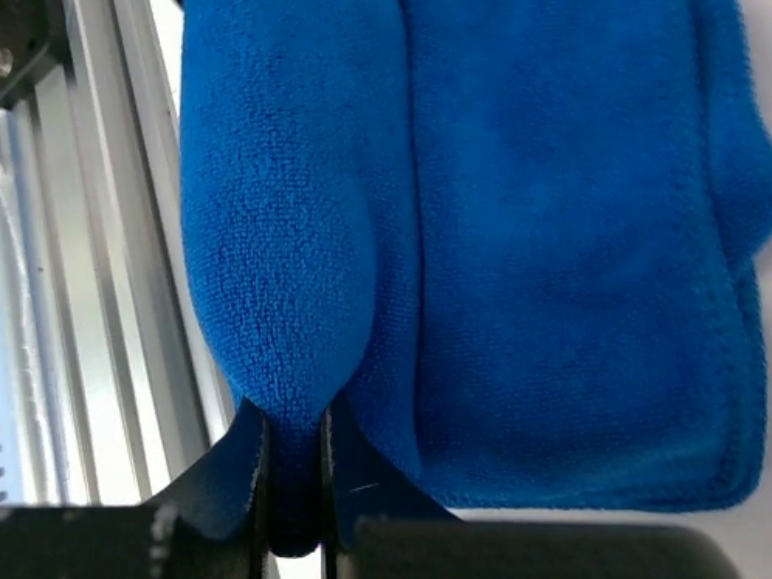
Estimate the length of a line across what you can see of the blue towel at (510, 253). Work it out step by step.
Real size ≈ 12.8 cm
Edges: (185, 253), (757, 253)
Size in the image = 757 - 185 = 572 px
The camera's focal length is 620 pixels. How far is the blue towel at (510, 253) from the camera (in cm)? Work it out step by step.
Depth = focal length × real size / size in the image = 620 × 12.8 / 572 = 13.9 cm
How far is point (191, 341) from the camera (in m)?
0.25
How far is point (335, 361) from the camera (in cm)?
12.9
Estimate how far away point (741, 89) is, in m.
0.14
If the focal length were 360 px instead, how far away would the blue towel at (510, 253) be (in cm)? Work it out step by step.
Depth = focal length × real size / size in the image = 360 × 12.8 / 572 = 8.1 cm
